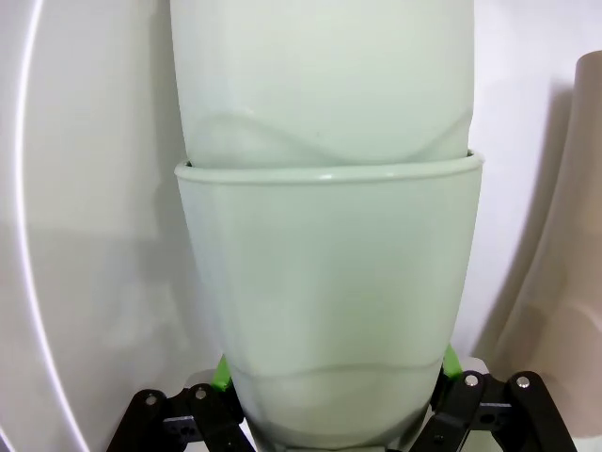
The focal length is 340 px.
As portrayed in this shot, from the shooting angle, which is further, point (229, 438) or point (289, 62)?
point (229, 438)

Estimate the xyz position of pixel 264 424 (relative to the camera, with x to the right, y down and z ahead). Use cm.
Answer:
(-1.1, 5.8, 9.1)

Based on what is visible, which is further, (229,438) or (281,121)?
(229,438)

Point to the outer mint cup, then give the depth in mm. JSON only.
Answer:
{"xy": [329, 312], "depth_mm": 67}

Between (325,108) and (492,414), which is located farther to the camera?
(492,414)

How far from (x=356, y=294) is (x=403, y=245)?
0.01 metres

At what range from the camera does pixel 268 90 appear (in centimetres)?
5.5

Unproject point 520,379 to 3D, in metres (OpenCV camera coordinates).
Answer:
(0.067, 0.045, 0.083)

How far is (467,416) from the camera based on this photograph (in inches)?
2.90

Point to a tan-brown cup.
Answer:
(564, 283)

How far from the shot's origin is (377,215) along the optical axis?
5.9 cm

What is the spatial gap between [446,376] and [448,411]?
18 millimetres

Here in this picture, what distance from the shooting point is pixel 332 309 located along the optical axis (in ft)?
0.22

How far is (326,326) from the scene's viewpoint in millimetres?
69

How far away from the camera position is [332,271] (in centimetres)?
6.4

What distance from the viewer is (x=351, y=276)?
64 mm

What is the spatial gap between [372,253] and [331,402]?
0.04 m

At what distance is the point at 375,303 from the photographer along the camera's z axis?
67mm
